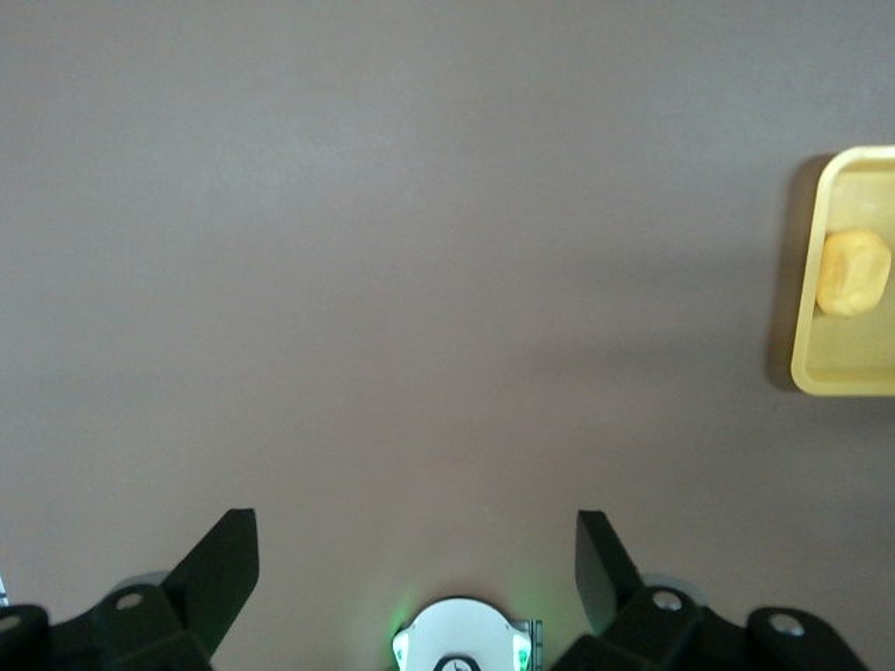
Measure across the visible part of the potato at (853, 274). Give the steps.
Actual span: about 8.7 cm
Edge pixels: (847, 317), (861, 230)
Apparent span = sqrt((861 - 847)^2 + (317 - 230)^2) = 88 px
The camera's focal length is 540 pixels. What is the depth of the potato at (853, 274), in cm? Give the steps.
Distance = focal length * actual span / apparent span = 540 * 8.7 / 88 = 53.4 cm
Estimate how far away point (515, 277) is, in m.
0.593
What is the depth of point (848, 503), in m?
0.633
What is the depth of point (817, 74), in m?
0.526
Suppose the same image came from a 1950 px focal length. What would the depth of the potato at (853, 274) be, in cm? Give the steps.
Distance = focal length * actual span / apparent span = 1950 * 8.7 / 88 = 192.8 cm
